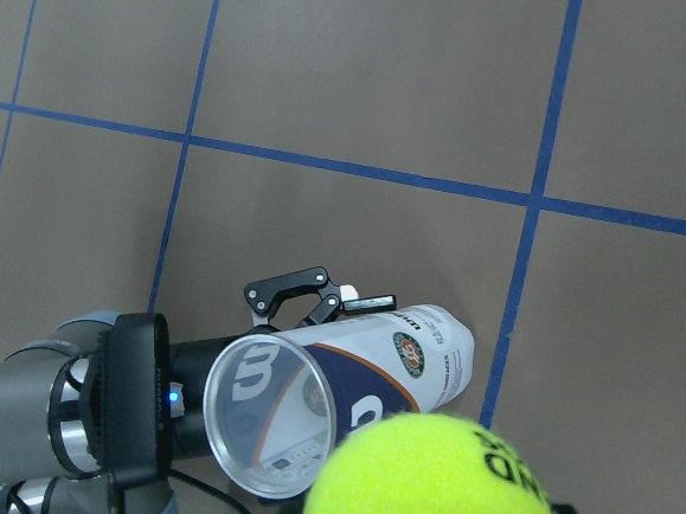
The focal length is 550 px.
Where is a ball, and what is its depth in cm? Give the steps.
Position in the image: (424, 463)
Edge pixels: (325, 463), (524, 463)
Size in the image = 524 − 325 = 199 px
True size ≈ 4.6 cm
Depth = focal length × true size ÷ size in the image = 550 × 4.6 ÷ 199 = 12.7 cm
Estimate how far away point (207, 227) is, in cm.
59.0
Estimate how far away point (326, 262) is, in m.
0.506
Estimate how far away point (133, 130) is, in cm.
67.1
